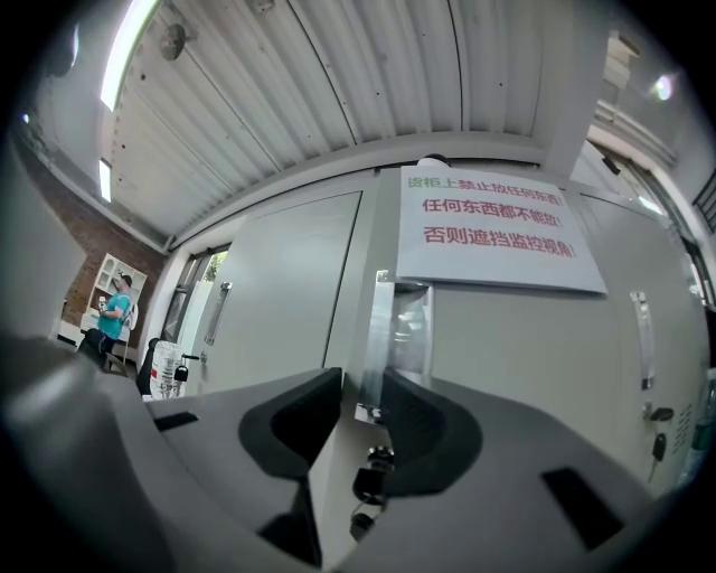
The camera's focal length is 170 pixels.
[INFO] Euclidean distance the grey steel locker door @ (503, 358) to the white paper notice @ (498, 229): 0.112 m
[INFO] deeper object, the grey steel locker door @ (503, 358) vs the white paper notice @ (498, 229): the white paper notice
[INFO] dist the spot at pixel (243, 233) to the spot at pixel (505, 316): 0.425 m
